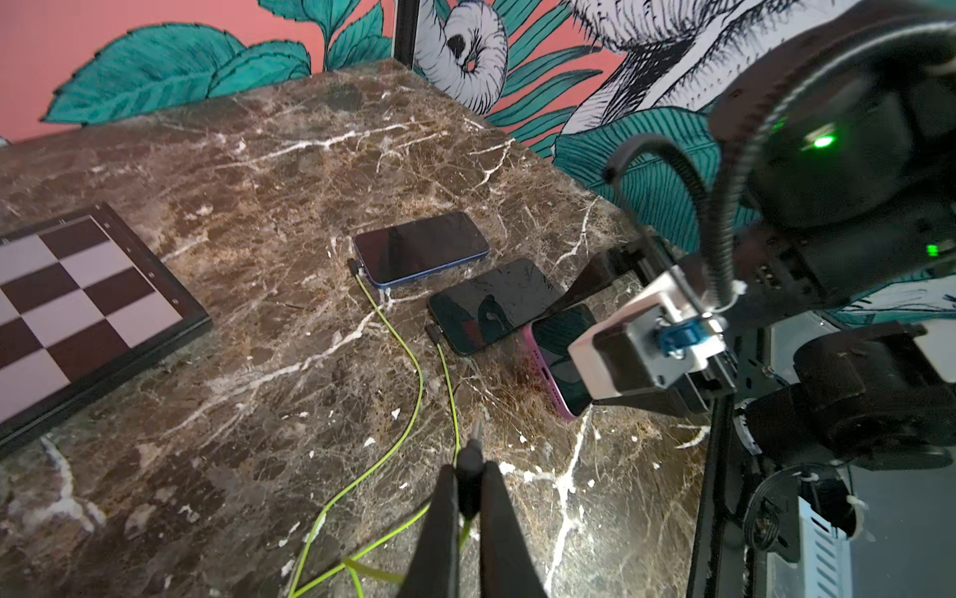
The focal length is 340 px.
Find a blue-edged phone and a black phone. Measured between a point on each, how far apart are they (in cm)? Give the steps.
Blue-edged phone: at (403, 252), depth: about 36.9 cm
Black phone: at (479, 310), depth: about 35.5 cm
Gap across the image: about 10.2 cm
Depth gap = 36.9 - 35.5 = 1.4 cm
Total distance = sqrt(gap across the image^2 + depth gap^2) = sqrt(10.2^2 + 1.4^2) = 10.3 cm
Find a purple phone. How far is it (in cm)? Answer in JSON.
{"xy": [552, 362], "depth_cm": 24.5}
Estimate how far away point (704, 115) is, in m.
0.485
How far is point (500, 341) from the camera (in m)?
0.346
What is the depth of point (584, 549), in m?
0.257
